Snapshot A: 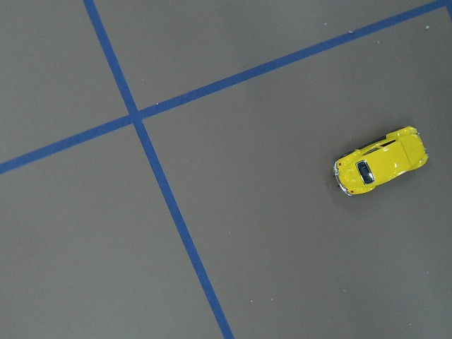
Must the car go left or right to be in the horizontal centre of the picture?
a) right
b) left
b
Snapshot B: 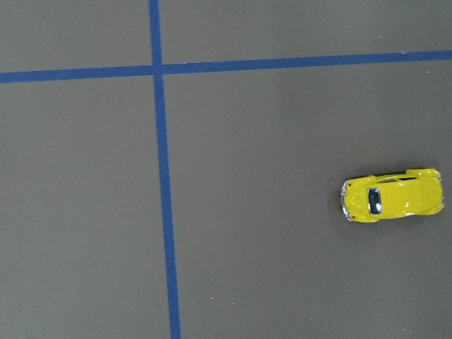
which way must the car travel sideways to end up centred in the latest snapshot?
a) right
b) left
b
